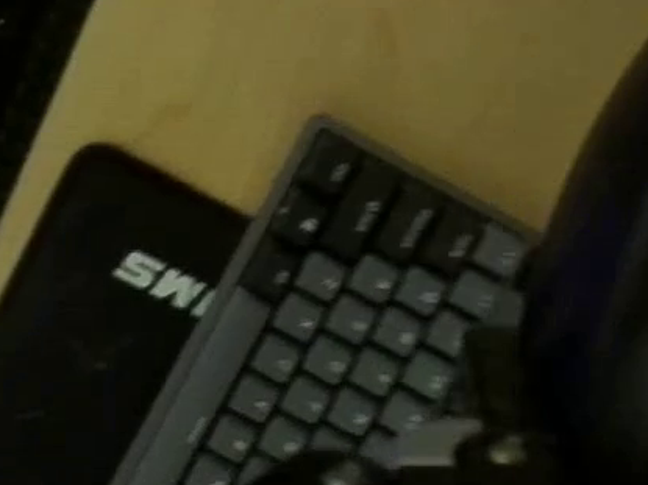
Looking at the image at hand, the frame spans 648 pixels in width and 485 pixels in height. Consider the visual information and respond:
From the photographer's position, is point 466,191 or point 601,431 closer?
point 601,431

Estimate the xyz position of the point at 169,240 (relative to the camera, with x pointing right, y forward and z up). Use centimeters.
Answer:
(-6.6, 49.4, 0.0)

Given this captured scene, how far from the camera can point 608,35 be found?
49.2 centimetres

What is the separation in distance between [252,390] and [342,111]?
0.409ft

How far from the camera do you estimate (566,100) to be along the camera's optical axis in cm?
49.5

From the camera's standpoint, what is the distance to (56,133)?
19.25 inches

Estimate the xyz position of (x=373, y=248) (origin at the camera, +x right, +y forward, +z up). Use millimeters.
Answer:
(21, 474, -3)

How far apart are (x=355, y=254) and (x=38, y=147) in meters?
0.14

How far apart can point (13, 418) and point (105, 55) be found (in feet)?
0.53

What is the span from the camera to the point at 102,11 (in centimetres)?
48.2

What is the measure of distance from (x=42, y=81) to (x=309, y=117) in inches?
34.45

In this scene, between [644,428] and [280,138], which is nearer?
[644,428]

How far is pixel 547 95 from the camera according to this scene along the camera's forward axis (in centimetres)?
49.4

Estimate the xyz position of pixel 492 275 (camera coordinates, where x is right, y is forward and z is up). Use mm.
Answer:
(70, 473, -14)

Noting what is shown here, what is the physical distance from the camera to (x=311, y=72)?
0.49 meters

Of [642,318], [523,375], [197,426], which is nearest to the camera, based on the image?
[642,318]

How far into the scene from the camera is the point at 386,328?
473 millimetres

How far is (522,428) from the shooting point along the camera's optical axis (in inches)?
5.27

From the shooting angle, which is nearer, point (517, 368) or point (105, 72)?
point (517, 368)

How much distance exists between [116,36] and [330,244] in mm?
125

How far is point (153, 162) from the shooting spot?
0.49 metres

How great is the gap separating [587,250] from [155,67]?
1.229 ft

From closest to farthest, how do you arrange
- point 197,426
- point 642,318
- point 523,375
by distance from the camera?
1. point 642,318
2. point 523,375
3. point 197,426
